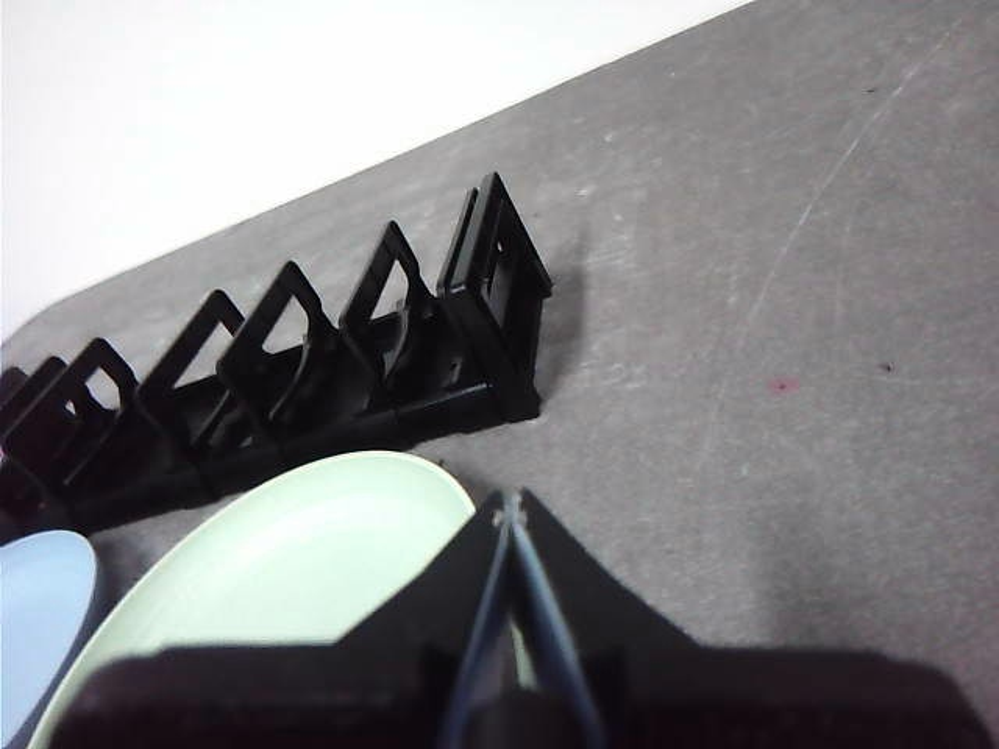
Input: I want to know how far the green plate at x=297, y=554 is from the camera. Answer in centimetres. Answer in a sentence.
Output: It's about 32.6 centimetres away.
Input: Need to align with the green plate at x=297, y=554: what's my horizontal and vertical correction, in centimetres? Reply in plain English.
Output: 9.9 centimetres to the left and 12.4 centimetres down, then it's aligned.
